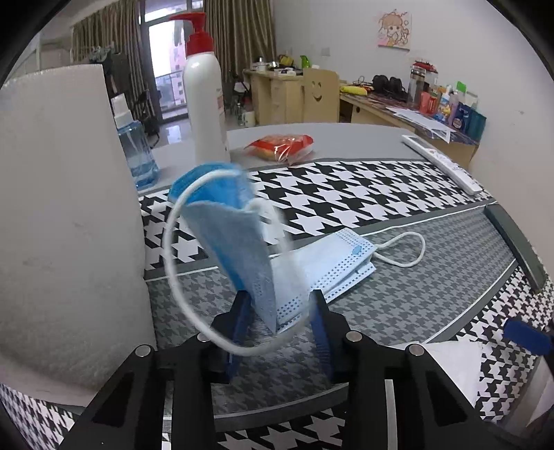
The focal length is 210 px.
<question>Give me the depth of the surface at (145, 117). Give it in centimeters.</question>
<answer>Somewhere near 214.8 centimeters.</answer>
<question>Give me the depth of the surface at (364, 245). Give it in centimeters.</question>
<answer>Somewhere near 15.6 centimeters.</answer>
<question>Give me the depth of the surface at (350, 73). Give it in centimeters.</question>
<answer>Somewhere near 126.9 centimeters.</answer>
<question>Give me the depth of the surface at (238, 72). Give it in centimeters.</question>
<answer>Somewhere near 255.2 centimeters.</answer>
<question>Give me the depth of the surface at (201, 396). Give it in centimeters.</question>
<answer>Somewhere near 4.9 centimeters.</answer>
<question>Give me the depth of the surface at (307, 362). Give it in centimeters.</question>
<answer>Somewhere near 11.1 centimeters.</answer>
